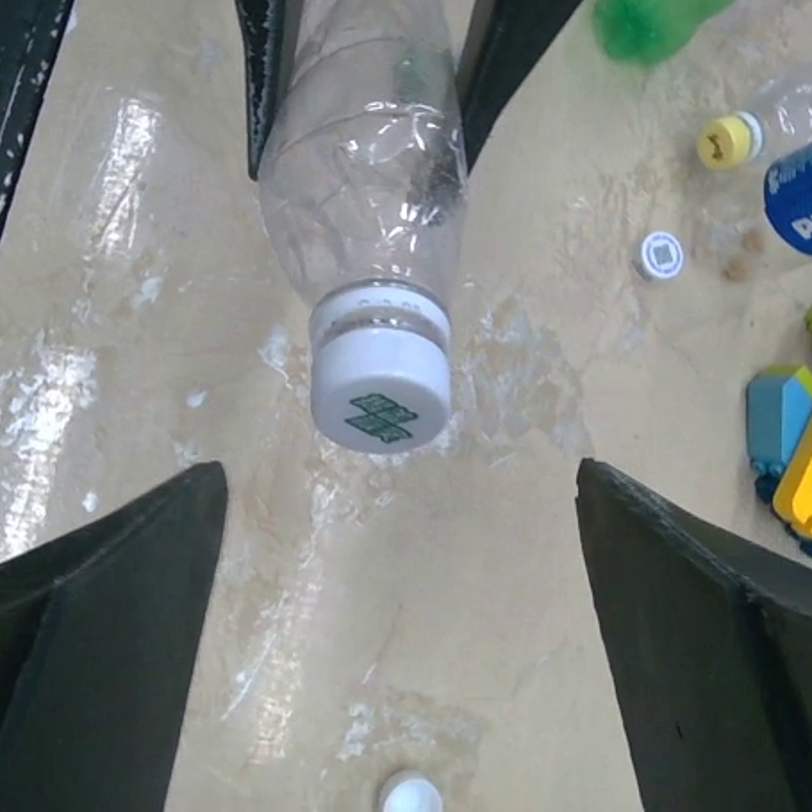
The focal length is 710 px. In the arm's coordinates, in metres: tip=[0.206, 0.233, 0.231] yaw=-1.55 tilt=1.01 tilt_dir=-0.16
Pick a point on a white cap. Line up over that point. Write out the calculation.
White cap: pixel (382, 379)
Where the gripper would land: (283, 475)
Offset right in the image ≈ -0.007 m, after correcting for the viewing angle (in raw pixels, the point is right of the landing spot)
Offset up in the image ≈ 0.020 m
Image right, in the arm's axes = (cos(yaw), sin(yaw)) = (cos(-1.55), sin(-1.55)) = (0.021, -1.000)
Image up, in the arm's axes = (-sin(yaw), cos(yaw)) = (1.000, 0.021)
Move = offset right · image right + offset up · image up = -0.007 · (0.021, -1.000) + 0.020 · (1.000, 0.021) = (0.020, 0.007) m
Target = tip + move = (0.206, 0.233) + (0.020, 0.007) = (0.226, 0.240) m
Length of the move = √(0.020² + 0.007²) = 0.021 m
Lined up already (within 0.02 m)? 0.021 ≥ 0.02, so no
